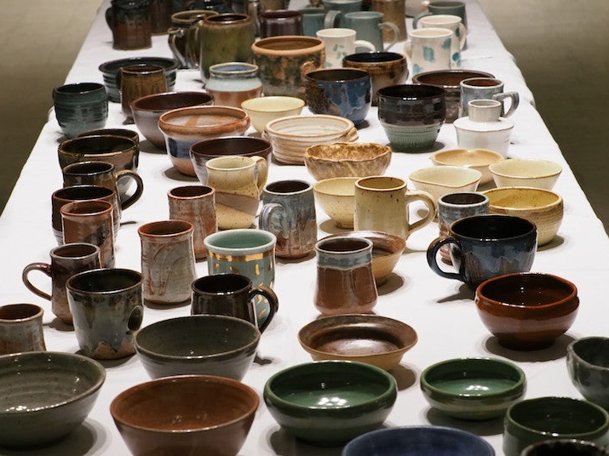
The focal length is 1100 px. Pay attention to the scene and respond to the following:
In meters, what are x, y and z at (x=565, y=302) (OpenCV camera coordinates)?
(0.38, 0.11, 1.59)

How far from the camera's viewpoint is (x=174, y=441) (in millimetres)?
1239

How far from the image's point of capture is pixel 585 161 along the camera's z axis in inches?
184

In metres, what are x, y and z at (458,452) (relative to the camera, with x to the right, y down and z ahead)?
(0.18, 0.26, 1.27)

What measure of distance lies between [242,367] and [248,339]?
55 mm

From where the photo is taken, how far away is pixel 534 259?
1.92 m

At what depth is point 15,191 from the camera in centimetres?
242

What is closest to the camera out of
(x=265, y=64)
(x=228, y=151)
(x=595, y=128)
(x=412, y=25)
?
(x=228, y=151)

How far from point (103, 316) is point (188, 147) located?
0.93 m

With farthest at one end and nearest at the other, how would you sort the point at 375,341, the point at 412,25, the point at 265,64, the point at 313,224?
the point at 412,25
the point at 265,64
the point at 313,224
the point at 375,341

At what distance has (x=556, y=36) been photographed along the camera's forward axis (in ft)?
20.3

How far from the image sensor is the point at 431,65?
315cm

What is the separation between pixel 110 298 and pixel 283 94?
1510 millimetres

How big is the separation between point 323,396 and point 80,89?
1.62 meters

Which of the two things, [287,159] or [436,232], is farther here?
[287,159]

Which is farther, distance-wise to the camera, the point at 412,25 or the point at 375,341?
the point at 412,25

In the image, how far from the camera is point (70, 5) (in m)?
7.09

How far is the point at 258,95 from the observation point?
2952 millimetres

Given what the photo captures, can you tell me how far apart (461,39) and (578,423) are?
7.22 feet

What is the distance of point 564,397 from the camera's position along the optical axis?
133cm

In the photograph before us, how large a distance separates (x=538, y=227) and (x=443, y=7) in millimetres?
1826

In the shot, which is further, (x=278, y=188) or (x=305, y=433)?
(x=278, y=188)

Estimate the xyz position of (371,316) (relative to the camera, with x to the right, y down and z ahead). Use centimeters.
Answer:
(10, 13, 164)
